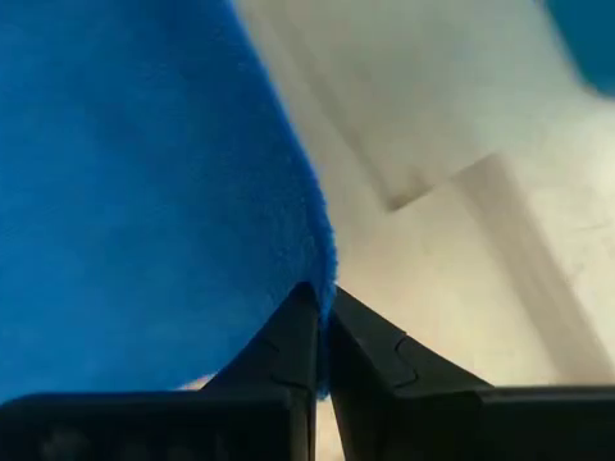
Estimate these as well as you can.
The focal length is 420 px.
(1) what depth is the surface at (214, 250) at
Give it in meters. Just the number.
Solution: 0.147
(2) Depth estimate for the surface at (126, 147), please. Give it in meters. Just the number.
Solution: 0.141
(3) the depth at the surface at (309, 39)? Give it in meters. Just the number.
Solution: 0.142
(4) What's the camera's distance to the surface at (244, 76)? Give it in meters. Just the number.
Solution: 0.139
